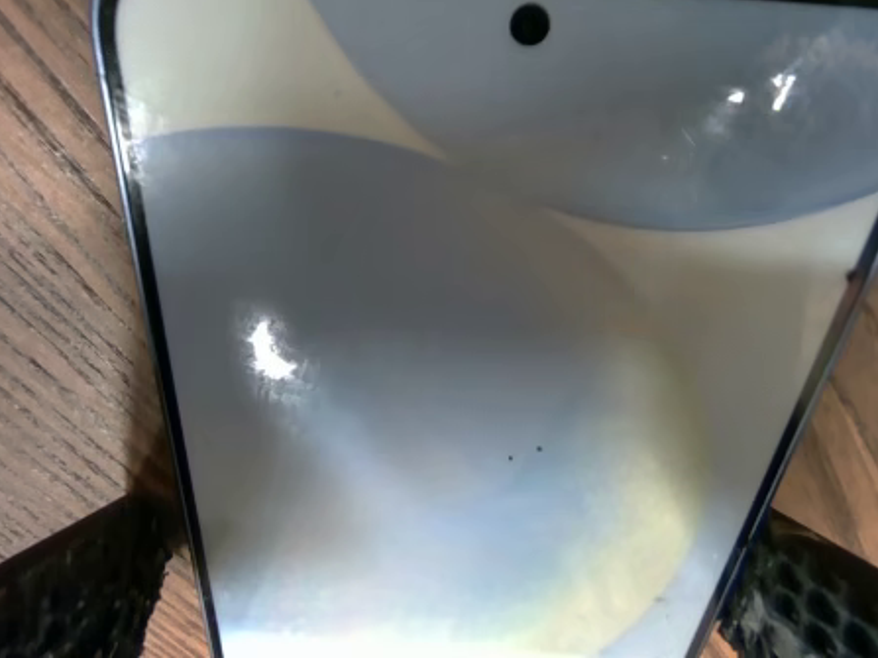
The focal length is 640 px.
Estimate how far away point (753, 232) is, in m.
0.066
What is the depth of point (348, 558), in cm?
9.1
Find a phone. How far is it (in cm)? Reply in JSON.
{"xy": [517, 179], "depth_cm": 6.3}
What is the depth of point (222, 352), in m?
0.075
